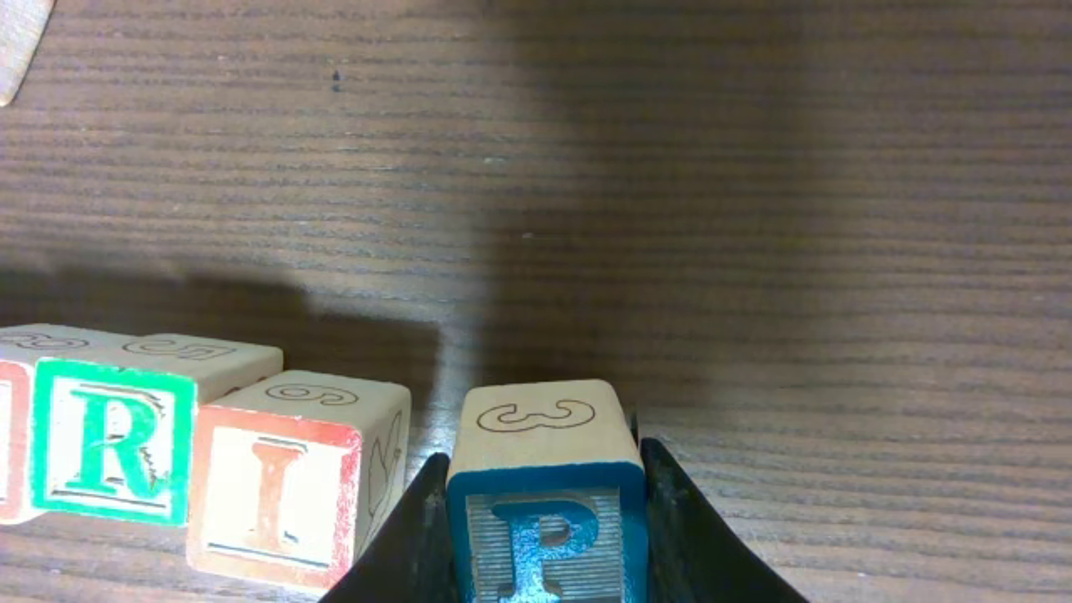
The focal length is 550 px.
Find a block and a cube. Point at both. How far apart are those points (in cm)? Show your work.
Block: pixel (545, 478), depth ≈ 7.9 cm
Cube: pixel (121, 394), depth ≈ 9.3 cm
Difference across the image ≈ 7.4 cm
Depth difference = 9.3 − 7.9 = 1.4 cm
Total distance = √(difference across the image² + depth difference²) = √(7.4² + 1.4²) = 7.5 cm
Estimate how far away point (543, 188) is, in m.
0.12
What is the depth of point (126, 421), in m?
0.09
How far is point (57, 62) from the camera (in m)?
0.12
